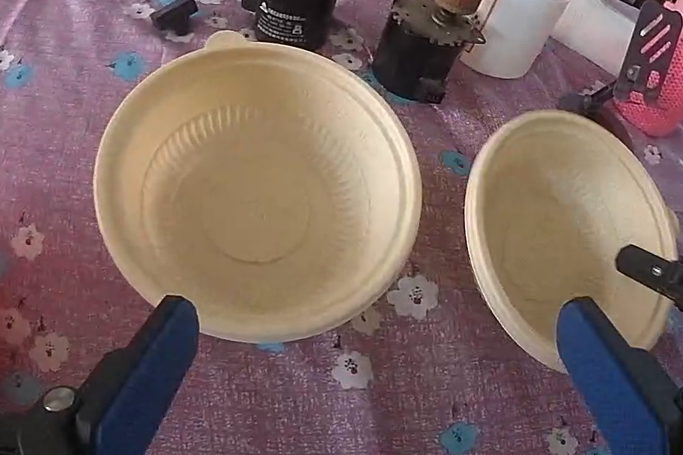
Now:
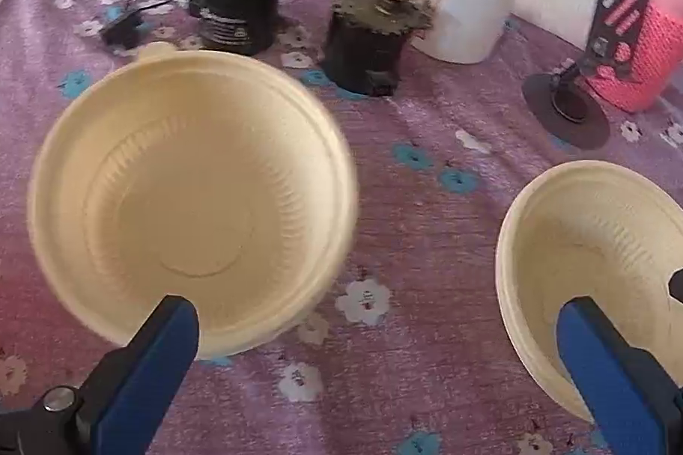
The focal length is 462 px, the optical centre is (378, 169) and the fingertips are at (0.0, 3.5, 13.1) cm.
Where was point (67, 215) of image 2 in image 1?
[128, 193]
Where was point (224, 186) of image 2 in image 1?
[282, 177]
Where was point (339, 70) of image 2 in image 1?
[391, 75]
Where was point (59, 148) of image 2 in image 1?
[124, 126]
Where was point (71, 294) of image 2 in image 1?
[131, 271]
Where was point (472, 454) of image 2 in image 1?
[506, 445]
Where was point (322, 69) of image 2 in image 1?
[372, 73]
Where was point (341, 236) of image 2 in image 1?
[408, 232]
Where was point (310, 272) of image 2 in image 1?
[374, 265]
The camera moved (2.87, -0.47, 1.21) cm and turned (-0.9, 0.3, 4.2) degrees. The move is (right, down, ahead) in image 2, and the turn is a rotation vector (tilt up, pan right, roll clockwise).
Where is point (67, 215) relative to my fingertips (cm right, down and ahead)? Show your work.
Same point in image 1: (128, 193)
Lens distortion: too large to triangulate
Depth ≈ 17.4 cm
Right of the camera ≈ -14.1 cm
Down from the camera ≈ 2.1 cm
From the fingertips = (right, down, depth) - fingertips = (-14.1, 2.1, 17.4) - (0.0, 3.5, 13.1) = (-14.1, -1.4, 4.3) cm
If I closed now, would that point be between the fingertips? no
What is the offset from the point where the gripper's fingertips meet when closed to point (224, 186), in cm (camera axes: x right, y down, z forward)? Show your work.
Same point in image 1: (282, 177)
Lens distortion: too large to triangulate
Depth ≈ 23.4 cm
Right of the camera ≈ -8.1 cm
Down from the camera ≈ 0.9 cm
From the fingertips = (right, down, depth) - fingertips = (-8.1, 0.9, 23.4) - (0.0, 3.5, 13.1) = (-8.1, -2.6, 10.3) cm
If I closed now, would that point be between the fingertips? no
